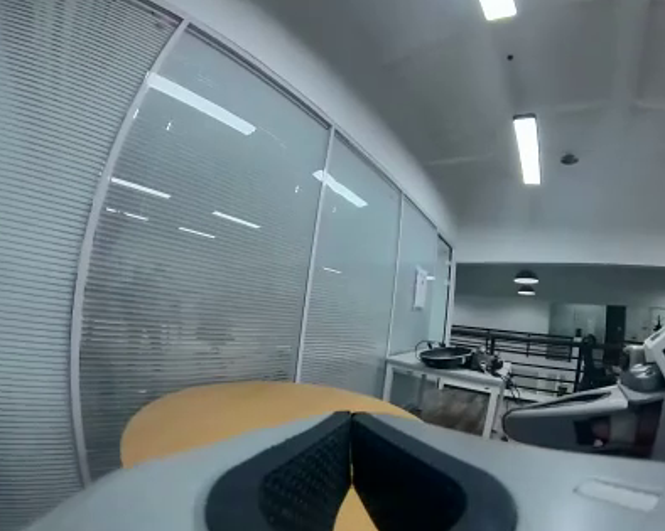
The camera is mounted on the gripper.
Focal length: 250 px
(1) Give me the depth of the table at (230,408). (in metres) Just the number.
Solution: 0.805
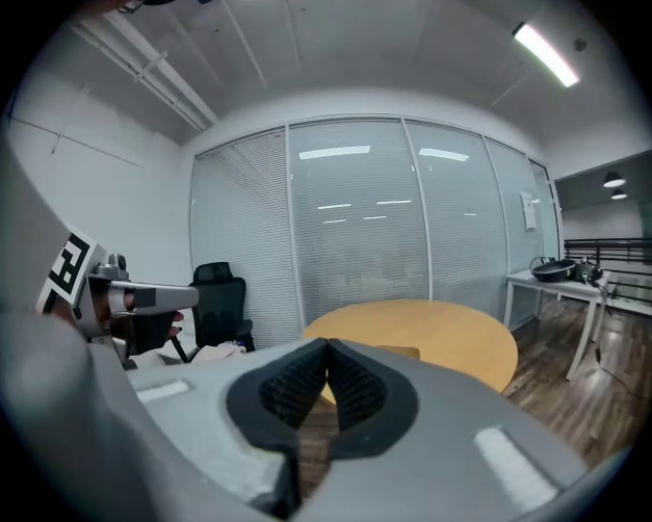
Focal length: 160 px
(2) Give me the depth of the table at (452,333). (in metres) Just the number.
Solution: 0.548
